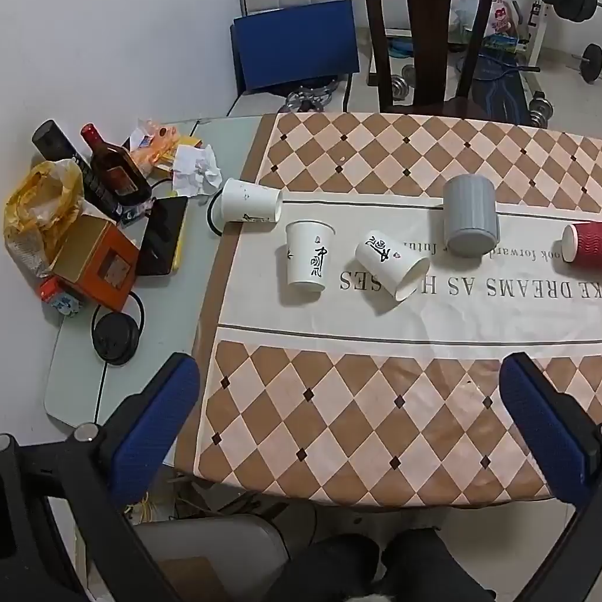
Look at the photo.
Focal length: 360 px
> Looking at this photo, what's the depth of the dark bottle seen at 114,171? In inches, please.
22.2 in
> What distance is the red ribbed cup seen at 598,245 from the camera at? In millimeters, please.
478 mm
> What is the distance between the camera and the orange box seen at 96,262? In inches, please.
18.2 in
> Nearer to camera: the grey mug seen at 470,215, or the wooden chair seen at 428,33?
the grey mug
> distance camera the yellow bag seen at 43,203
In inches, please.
16.4 in
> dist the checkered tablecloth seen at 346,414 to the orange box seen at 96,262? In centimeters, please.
43.7 cm
